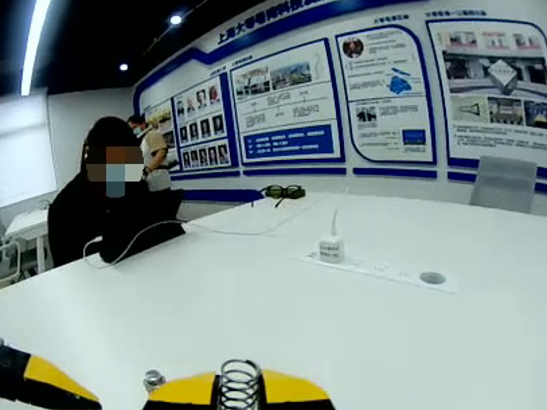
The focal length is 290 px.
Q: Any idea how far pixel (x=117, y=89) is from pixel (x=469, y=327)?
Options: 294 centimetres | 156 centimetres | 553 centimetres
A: 553 centimetres
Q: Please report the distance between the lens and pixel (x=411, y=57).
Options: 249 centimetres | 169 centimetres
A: 169 centimetres
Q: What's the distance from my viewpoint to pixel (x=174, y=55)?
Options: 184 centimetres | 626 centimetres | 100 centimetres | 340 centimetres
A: 340 centimetres
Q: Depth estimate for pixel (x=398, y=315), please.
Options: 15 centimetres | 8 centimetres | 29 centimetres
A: 29 centimetres
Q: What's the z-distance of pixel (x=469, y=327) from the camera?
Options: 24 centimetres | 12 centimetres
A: 24 centimetres
